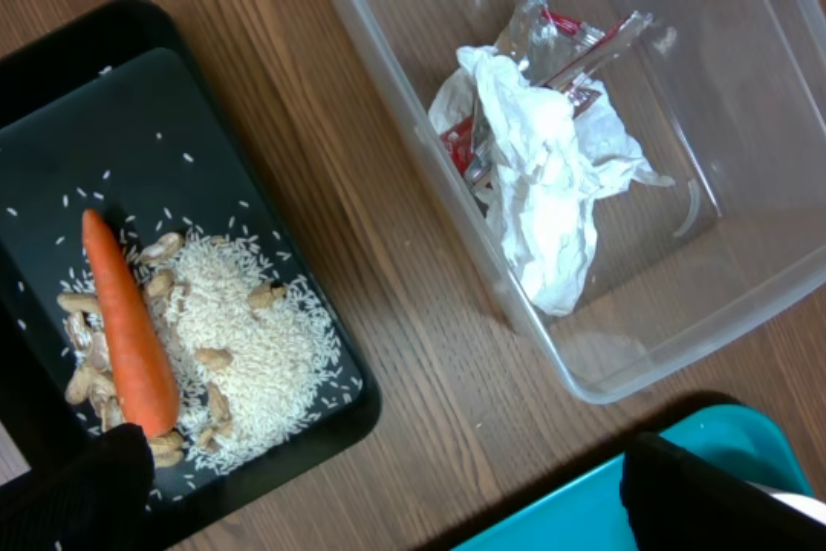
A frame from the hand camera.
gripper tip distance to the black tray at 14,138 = 12.5 in
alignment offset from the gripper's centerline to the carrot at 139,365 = left by 5.6 in / down by 3.8 in
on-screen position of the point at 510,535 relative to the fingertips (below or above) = below
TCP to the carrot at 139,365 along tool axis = 6.3 in
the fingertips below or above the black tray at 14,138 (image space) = below
